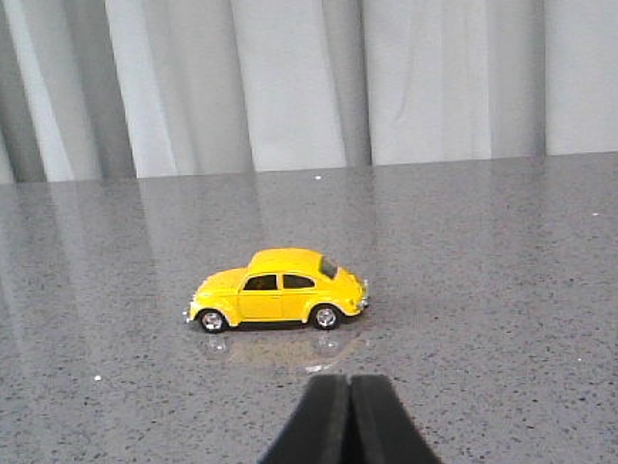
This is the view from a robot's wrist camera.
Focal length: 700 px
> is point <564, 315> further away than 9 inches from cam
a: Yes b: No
a
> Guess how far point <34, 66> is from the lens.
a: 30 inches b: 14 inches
a
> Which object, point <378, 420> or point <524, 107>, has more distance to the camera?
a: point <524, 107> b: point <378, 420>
a
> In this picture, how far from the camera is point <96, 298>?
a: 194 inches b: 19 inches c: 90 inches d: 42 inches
b
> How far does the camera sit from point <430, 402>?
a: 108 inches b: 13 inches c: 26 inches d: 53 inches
b
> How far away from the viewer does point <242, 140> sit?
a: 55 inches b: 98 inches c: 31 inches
c
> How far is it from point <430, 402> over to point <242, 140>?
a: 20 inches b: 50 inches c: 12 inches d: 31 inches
a
